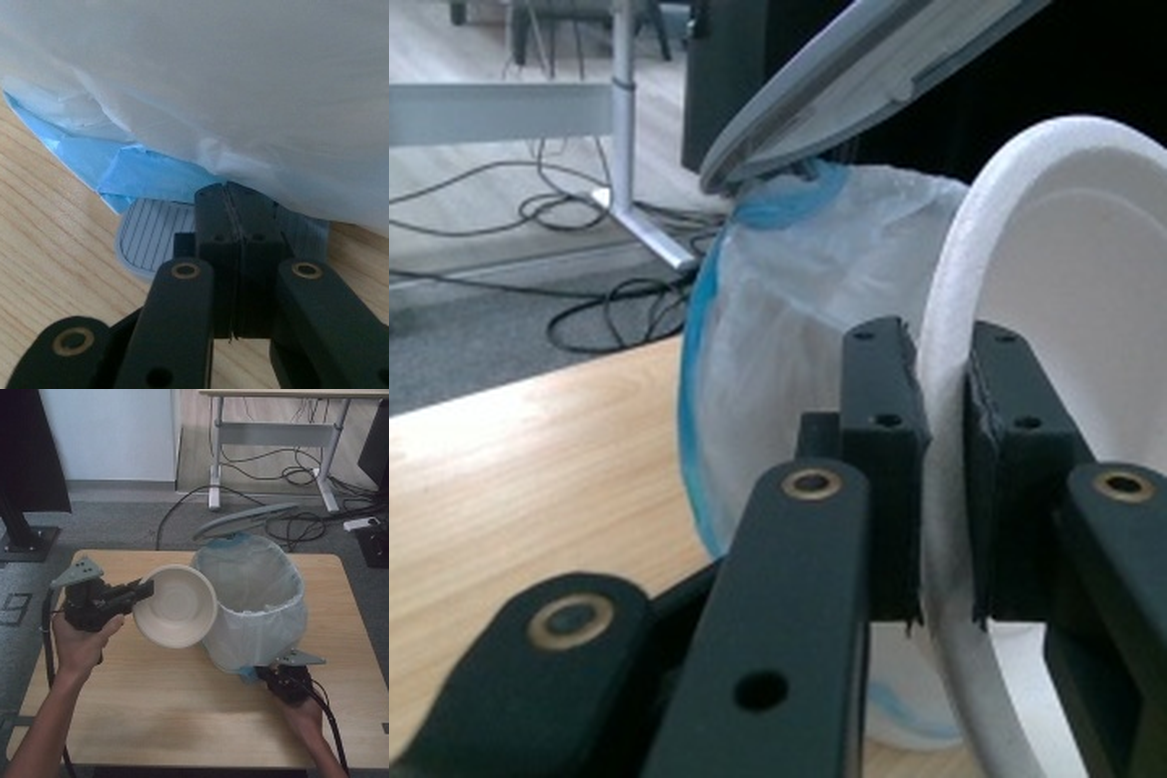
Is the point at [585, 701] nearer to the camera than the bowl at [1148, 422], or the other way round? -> the point at [585, 701]
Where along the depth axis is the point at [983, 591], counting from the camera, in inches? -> about 3.4 in
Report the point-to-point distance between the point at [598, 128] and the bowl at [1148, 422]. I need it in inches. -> about 83.3 in
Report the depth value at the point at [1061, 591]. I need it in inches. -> about 3.0 in
